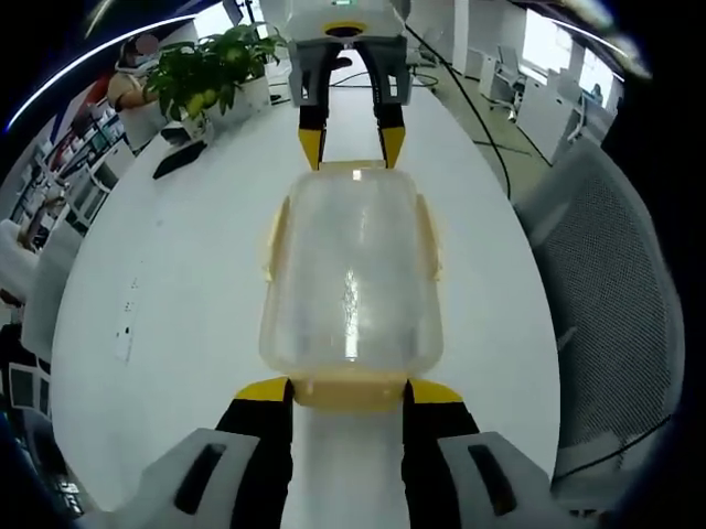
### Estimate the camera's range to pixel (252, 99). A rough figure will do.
Somewhere near 0.44 m.

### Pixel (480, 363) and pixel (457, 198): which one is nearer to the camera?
Pixel (480, 363) is nearer the lens.

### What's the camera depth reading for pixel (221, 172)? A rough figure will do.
0.37 m, roughly.

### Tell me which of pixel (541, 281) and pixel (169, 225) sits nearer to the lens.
The nearer one is pixel (541, 281).

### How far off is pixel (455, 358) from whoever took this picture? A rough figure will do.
Close to 0.19 m.

